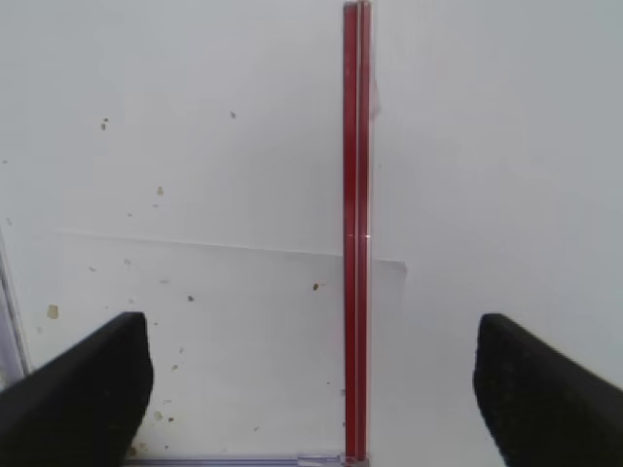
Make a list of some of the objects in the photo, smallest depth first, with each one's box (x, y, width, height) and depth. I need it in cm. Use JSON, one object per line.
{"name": "red plastic strip", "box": [355, 2, 16, 458], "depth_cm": 18.9}
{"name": "red plastic strip", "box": [343, 4, 15, 455], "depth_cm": 19.4}
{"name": "brown crumb", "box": [47, 305, 12, 14], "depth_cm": 22.3}
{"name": "clear plastic strip", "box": [0, 236, 27, 154], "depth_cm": 23.2}

